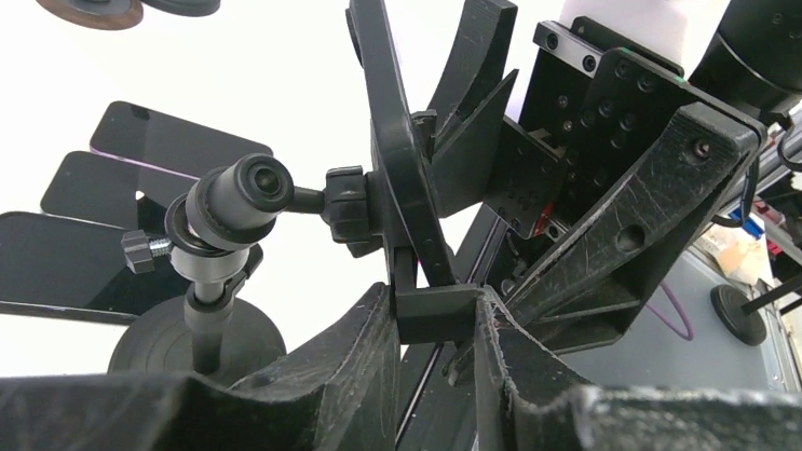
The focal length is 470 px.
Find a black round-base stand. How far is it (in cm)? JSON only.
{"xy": [744, 323], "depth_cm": 78.3}
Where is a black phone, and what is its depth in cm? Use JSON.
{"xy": [143, 136], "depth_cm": 42.3}
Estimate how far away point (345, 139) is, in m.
0.567
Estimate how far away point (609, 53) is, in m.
0.162
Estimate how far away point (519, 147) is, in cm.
19.5
